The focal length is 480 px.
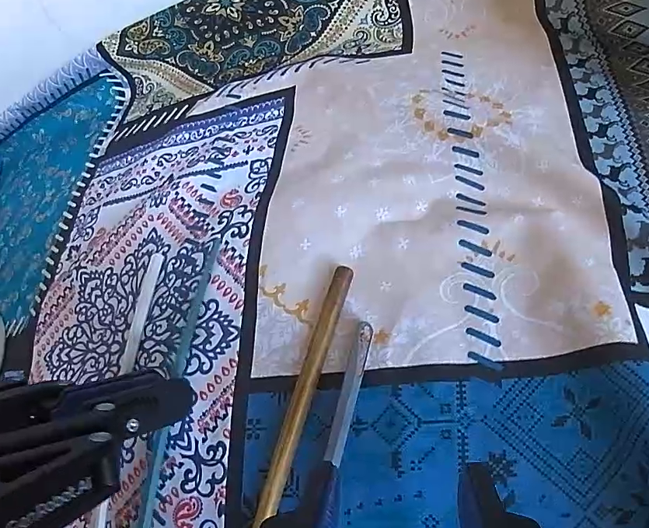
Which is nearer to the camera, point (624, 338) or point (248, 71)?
point (624, 338)

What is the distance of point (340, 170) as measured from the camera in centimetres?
24.7

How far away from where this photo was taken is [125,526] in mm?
191

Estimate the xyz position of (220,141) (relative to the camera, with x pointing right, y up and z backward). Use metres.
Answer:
(-0.068, 0.081, -0.303)

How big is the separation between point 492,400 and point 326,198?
4.96 inches

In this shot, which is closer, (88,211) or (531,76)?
(531,76)

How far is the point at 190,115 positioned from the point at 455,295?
23.8cm

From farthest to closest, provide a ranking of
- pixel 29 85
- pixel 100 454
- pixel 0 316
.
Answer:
1. pixel 29 85
2. pixel 0 316
3. pixel 100 454

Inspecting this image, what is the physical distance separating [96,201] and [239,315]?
0.181m

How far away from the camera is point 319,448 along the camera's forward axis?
180 millimetres

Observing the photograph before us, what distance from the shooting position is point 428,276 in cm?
20.3

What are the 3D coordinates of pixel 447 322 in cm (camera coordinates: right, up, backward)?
(5.0, -2.3, -18.9)

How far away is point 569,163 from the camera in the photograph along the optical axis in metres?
0.205

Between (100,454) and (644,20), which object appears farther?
(644,20)

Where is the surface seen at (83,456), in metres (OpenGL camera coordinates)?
(-0.071, -0.051, -0.118)

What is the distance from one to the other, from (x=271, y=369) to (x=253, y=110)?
0.183 meters

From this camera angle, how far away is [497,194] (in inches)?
8.32

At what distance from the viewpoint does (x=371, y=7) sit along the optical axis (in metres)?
0.314

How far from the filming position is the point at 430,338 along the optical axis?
0.188m

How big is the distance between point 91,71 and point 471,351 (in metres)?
0.398

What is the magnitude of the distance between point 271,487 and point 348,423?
0.040 m

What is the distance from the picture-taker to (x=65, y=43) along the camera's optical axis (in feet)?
1.208

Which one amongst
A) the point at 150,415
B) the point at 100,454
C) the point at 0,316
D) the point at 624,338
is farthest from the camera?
the point at 0,316
